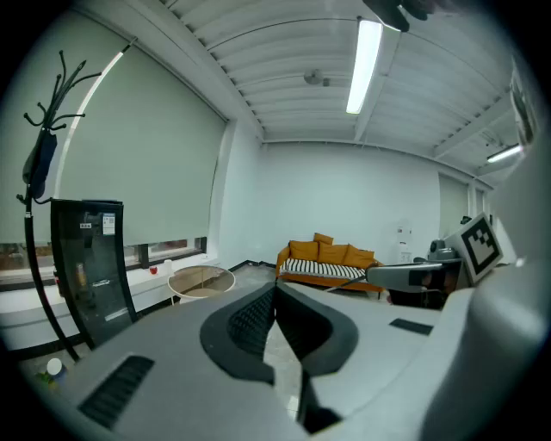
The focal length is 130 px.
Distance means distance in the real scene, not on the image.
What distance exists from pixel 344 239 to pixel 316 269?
35.68 inches

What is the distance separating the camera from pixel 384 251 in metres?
2.033

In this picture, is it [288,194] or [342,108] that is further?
[288,194]

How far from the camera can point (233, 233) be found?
214.2 centimetres

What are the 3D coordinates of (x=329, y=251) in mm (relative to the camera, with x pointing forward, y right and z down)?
(2144, 954, 540)

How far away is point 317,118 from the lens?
1925 mm

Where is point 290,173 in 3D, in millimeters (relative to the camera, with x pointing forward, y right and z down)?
(2576, 327, -960)

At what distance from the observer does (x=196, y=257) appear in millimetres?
1627

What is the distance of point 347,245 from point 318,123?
232.8cm

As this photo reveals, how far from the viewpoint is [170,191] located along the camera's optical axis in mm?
1185

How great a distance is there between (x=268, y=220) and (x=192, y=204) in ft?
4.922

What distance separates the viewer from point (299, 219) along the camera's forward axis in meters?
2.512

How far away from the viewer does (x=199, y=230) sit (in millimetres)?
1670

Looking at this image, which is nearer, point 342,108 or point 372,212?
point 342,108

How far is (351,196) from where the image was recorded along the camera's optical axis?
225.2 centimetres

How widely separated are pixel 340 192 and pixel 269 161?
1623mm
